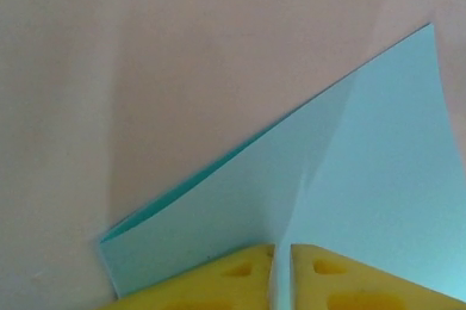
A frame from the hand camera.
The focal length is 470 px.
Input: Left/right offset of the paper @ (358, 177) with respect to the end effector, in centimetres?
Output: right by 1.9 centimetres
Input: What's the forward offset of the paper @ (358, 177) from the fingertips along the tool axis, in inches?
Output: 1.0 inches
